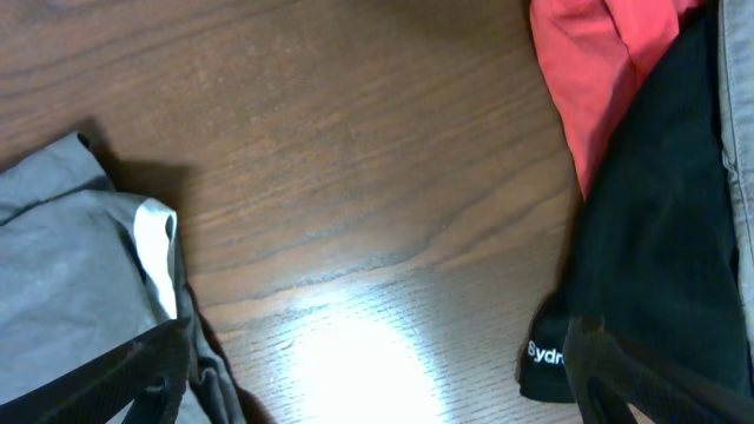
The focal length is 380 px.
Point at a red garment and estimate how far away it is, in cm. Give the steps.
Position in the image: (603, 39)
Endpoints: (533, 31), (635, 92)
Size in the image = sqrt((635 - 533)^2 + (92 - 31)^2) = 119 px
Real size ≈ 7.3 cm
Distance from the camera = focal length * real size / size in the image = 380 * 7.3 / 119 = 23.3 cm
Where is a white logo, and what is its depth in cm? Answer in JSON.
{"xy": [550, 355], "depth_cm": 25.3}
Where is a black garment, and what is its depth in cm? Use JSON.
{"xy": [650, 266], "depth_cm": 23.8}
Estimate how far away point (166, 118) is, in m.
0.246
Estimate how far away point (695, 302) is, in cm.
23.7
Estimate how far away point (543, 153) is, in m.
0.243
